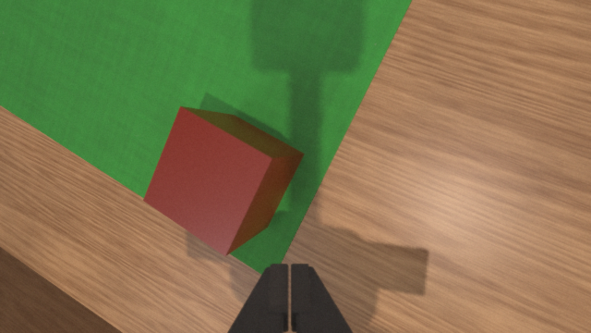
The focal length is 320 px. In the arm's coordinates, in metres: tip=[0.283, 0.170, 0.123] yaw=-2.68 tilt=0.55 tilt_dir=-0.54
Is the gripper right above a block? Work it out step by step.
Block: at (221, 178)
Spot straight below the gripper: (316, 238)
Error right in the image ≈ -0.033 m
Error up in the image ≈ 0.042 m
Image right, in the arm's axes = (cos(yaw), sin(yaw)) = (cos(-2.68), sin(-2.68)) = (-0.895, -0.445)
Image up, in the arm's axes = (-sin(yaw), cos(yaw)) = (0.445, -0.895)
Move = error right × image right + error up × image up = -0.033 × (-0.895, -0.445) + 0.042 × (0.445, -0.895) = (0.048, -0.023) m
New position = tip + move = (0.283, 0.170) + (0.048, -0.023) = (0.331, 0.147) m
Distance to move = √(0.048² + (-0.023)²) = 0.053 m
Lined up (within 0.02 m)? 0.053 ≥ 0.02, so no
